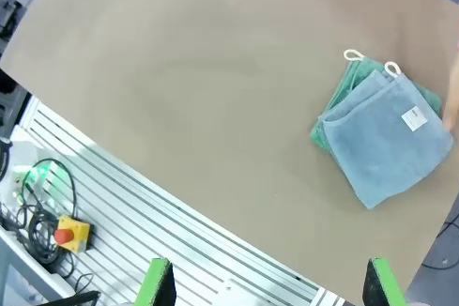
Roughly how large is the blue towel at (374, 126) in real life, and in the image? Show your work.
Actual span ≈ 17.7 cm
Endpoints: (350, 94), (417, 181)
Apparent span = √((417 - 350)² + (181 - 94)²) = 110 px
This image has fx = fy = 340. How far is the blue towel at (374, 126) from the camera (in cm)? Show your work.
Distance from the camera = focal length × actual span / apparent span = 340 × 17.7 / 110 = 54.7 cm
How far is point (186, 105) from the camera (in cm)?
61.9
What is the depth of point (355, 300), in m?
0.53
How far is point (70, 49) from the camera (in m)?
0.69
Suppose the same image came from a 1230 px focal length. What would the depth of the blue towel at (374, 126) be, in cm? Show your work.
Distance from the camera = focal length × actual span / apparent span = 1230 × 17.7 / 110 = 197.9 cm
